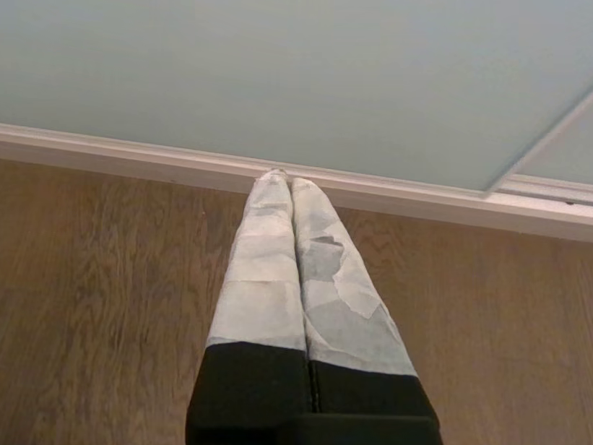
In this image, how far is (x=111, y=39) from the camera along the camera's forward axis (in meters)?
0.535

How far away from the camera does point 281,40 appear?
1.726 ft

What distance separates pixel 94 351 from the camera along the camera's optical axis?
66.8cm

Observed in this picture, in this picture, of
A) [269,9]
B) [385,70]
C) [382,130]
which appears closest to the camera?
[269,9]

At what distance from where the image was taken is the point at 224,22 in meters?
0.507

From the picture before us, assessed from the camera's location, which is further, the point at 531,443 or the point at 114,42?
the point at 531,443

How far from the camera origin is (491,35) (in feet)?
1.678

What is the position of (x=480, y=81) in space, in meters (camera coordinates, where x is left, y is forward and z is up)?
(-0.215, 0.571, 0.167)

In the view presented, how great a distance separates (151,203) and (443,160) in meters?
0.477

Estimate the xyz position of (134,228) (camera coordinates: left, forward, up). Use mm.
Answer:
(274, 760, -11)

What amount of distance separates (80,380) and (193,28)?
51.1 centimetres

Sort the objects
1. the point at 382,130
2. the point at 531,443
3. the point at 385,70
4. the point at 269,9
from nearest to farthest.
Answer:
the point at 269,9
the point at 385,70
the point at 382,130
the point at 531,443

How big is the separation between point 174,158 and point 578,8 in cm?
56.1

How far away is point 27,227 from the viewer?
72.7cm

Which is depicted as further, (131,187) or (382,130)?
(131,187)

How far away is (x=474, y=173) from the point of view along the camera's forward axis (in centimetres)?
73.9

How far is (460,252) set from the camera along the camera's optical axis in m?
0.853

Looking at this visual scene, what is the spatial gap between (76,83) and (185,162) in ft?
0.699

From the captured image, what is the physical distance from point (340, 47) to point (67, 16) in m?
0.317

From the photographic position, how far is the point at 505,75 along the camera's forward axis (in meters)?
0.561

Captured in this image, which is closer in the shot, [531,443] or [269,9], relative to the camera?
[269,9]

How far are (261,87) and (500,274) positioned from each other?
21.31 inches

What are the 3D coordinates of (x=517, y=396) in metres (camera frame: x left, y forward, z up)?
(-0.344, 0.771, -0.274)
